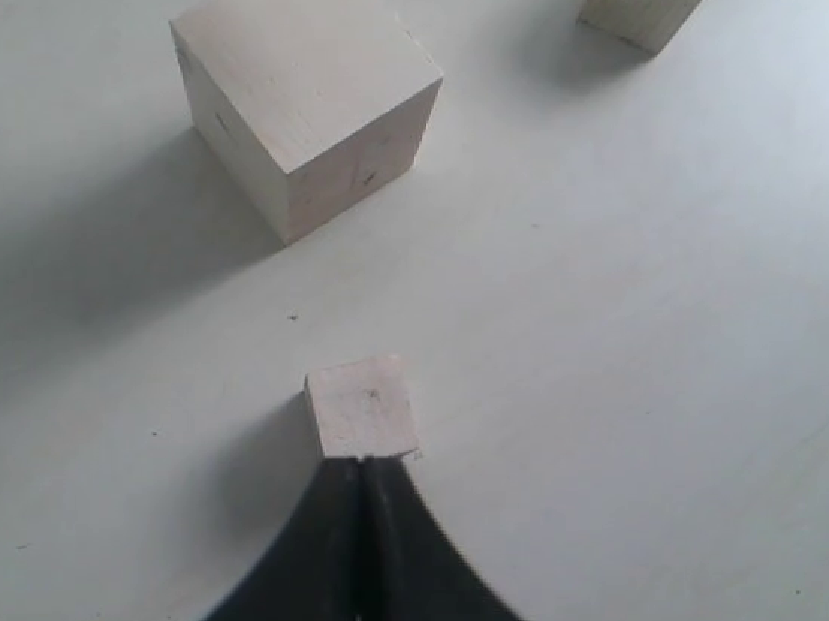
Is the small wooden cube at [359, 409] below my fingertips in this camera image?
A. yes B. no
B.
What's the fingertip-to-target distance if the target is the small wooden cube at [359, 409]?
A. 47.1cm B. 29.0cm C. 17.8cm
C.
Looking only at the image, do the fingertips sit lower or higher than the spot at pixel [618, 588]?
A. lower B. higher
B.
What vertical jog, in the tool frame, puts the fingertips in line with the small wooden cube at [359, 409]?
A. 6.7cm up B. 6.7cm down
B.
